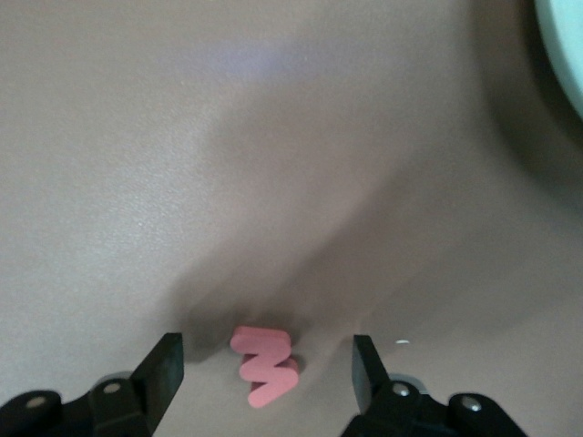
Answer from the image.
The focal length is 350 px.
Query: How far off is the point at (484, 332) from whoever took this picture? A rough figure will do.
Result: ~0.16m.
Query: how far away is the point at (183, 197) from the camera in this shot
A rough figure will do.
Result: ~0.14m.
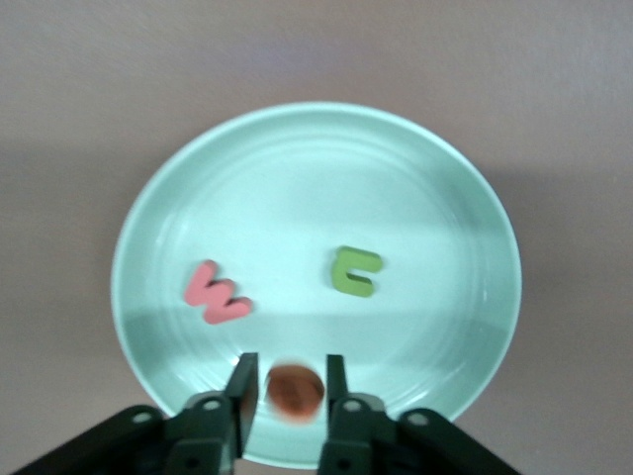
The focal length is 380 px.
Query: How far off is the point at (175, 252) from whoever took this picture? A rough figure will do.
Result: ~0.19m.
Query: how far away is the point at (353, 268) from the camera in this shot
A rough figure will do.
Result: ~0.20m.
